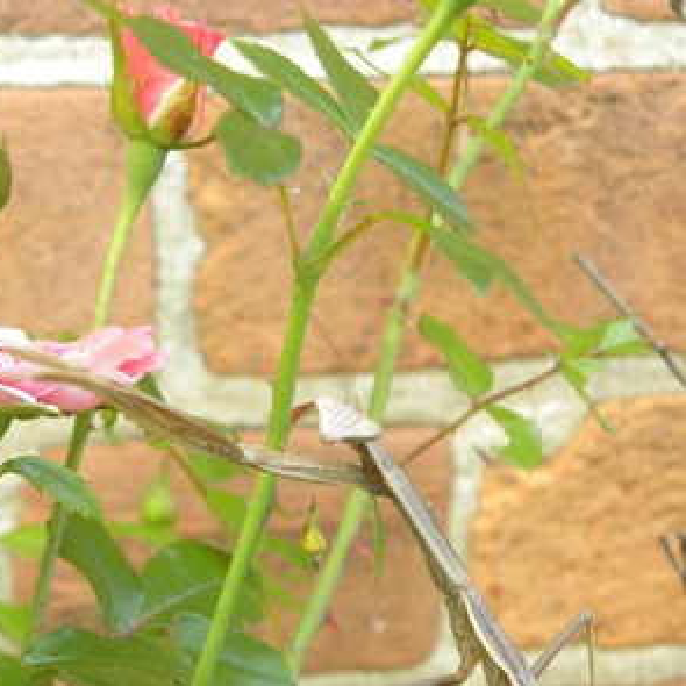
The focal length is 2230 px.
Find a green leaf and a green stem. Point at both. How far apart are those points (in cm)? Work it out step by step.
Green leaf: at (129, 677), depth ≈ 29.8 cm
Green stem: at (105, 294), depth ≈ 33.7 cm
Difference in the image plane ≈ 5.6 cm
Depth difference = 33.7 − 29.8 = 3.9 cm
Total distance = √(difference in the image plane² + depth difference²) = √(5.6² + 3.9²) = 6.8 cm
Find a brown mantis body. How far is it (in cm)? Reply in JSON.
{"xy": [459, 608], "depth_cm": 34.9}
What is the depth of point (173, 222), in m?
0.50
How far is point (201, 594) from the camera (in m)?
0.36
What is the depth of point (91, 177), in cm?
49.5
